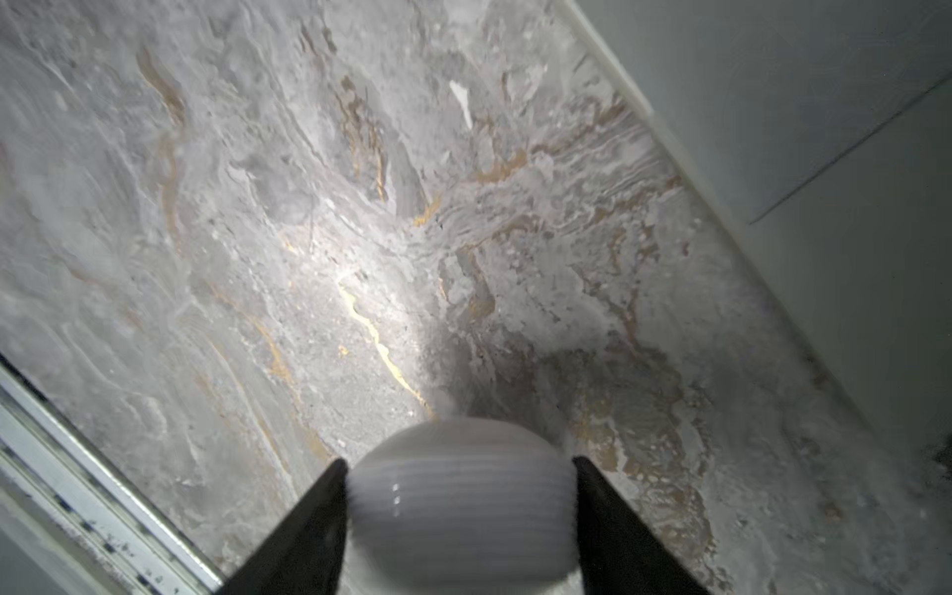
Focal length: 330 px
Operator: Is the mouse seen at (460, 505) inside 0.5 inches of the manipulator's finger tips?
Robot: no
